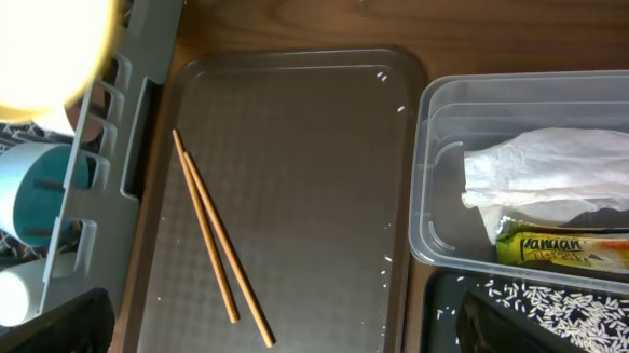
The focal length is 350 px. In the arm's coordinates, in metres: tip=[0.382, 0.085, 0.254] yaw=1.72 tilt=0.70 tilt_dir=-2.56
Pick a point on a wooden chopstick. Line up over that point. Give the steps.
Wooden chopstick: at (227, 296)
Where the gripper would land: (370, 279)
Gap right in the image ≈ -0.151 m
Gap up in the image ≈ -0.021 m
Image right, in the arm's axes = (cos(yaw), sin(yaw)) = (cos(1.72), sin(1.72)) = (-0.149, 0.989)
Image up, in the arm's axes = (-sin(yaw), cos(yaw)) = (-0.989, -0.149)
Move = gap right × image right + gap up × image up = -0.151 × (-0.149, 0.989) + (-0.021) × (-0.989, -0.149) = (0.043, -0.146) m
Goal = tip + move = (0.382, 0.085) + (0.043, -0.146) = (0.425, -0.061) m
Distance to move = √(0.043² + (-0.146)²) = 0.152 m
Lined up before the move (within 0.02 m)? 0.152 ≥ 0.02, so no
